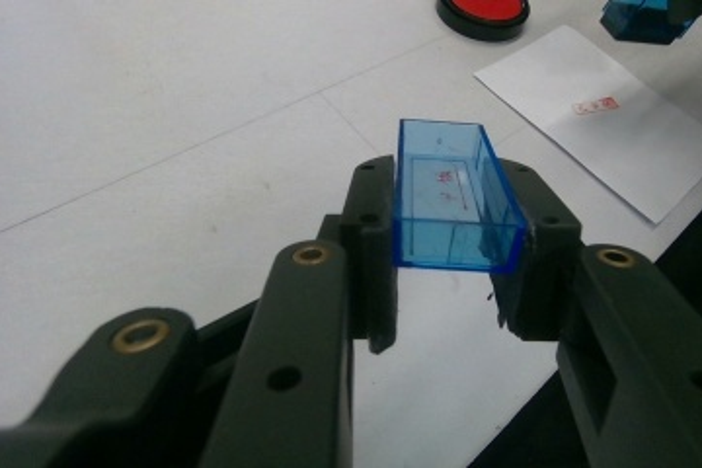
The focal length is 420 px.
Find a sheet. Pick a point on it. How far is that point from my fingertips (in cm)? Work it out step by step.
Where the fingertips would meet: at (430, 215), depth ≈ 10.8 cm
Sheet: at (607, 116), depth ≈ 28.1 cm
Forward = object depth - fingertip depth = 28.1 - 10.8 = 17.3 cm
Right of the fingertips ≈ 12.6 cm
Down from the fingertips ≈ -7.4 cm
Total distance = sqrt(forward^2 + right^2 + down^2) = sqrt(17.3^2 + 12.6^2 + (-7.4)^2) = 22.6 cm
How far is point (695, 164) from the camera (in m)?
0.27
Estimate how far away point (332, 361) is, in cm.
5.6
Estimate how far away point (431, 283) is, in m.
0.20
